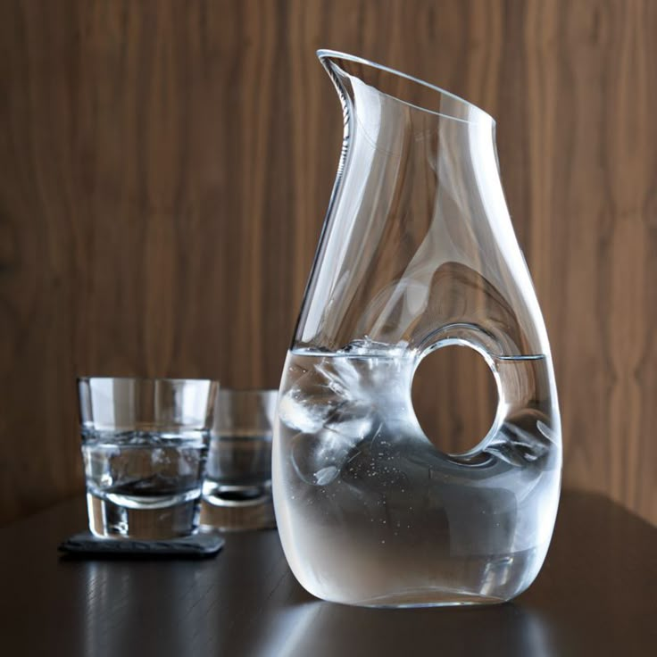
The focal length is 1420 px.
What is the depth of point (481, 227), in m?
0.769
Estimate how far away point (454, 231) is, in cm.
76.3
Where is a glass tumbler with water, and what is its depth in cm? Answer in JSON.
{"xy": [145, 454], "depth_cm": 88.5}
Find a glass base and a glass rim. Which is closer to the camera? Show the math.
Glass base: pixel (143, 517), depth: about 87.8 cm
Glass rim: pixel (411, 79), depth: about 76.2 cm
Comparison: 76.2 < 87.8
Answer: glass rim
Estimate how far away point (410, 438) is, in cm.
73.3
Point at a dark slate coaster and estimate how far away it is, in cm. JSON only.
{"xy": [144, 546], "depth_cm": 84.5}
